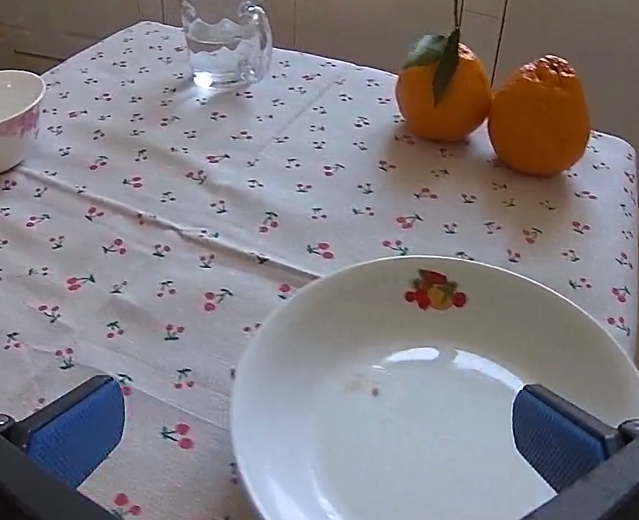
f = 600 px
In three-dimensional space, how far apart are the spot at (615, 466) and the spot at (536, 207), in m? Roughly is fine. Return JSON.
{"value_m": 0.38}
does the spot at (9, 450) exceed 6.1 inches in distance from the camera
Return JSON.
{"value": false}
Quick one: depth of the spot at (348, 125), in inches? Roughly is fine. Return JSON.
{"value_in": 20}
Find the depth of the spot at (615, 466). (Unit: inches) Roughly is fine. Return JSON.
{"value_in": 3}
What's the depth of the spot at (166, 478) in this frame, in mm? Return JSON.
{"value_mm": 258}
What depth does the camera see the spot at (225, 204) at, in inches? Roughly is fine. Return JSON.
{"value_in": 16}
